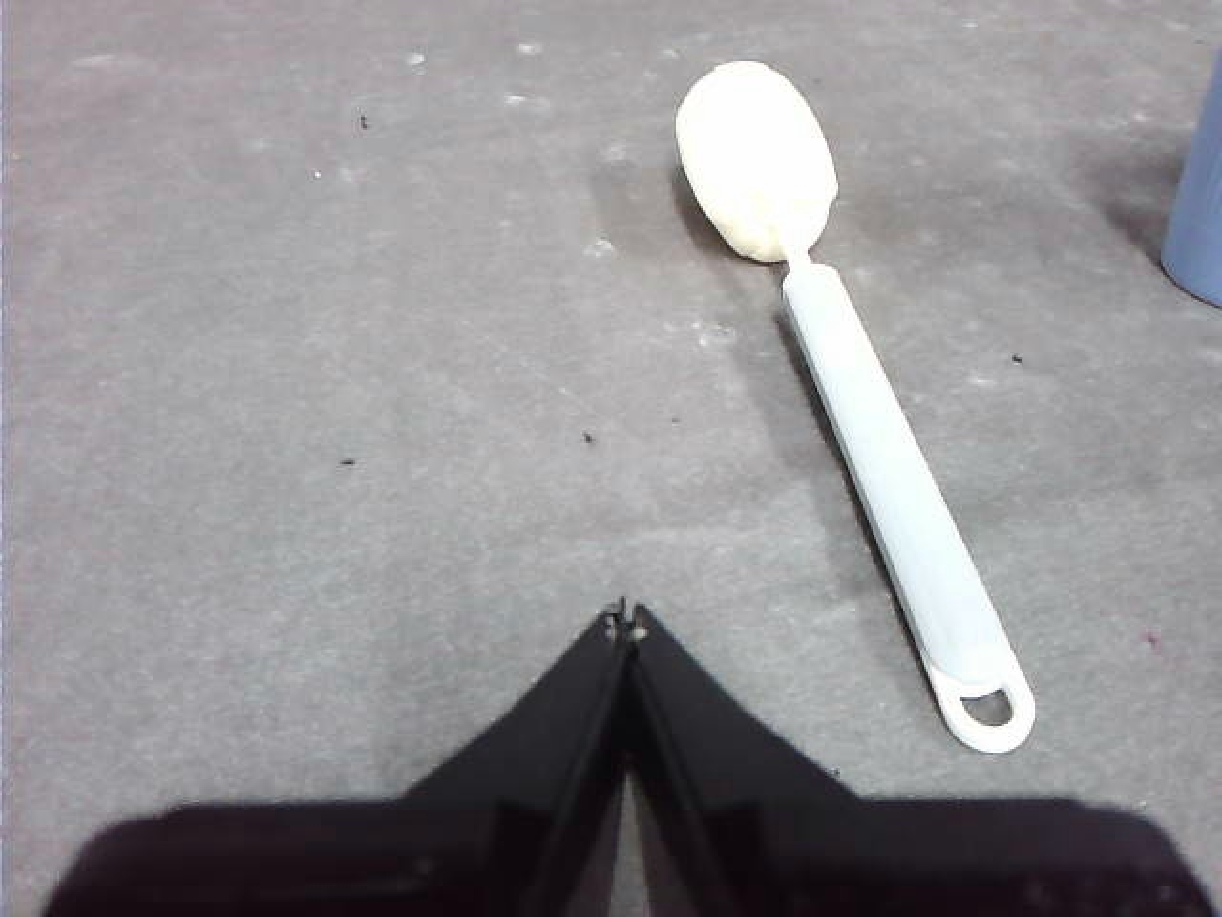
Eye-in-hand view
Prompt: Let's figure out how wide the handle located at (969, 660) is. I need it in centimeters.
Response: 1.9

Prompt: Need depth of the handle located at (969, 660) from the camera. I need it in centimeters.
Response: 19.7

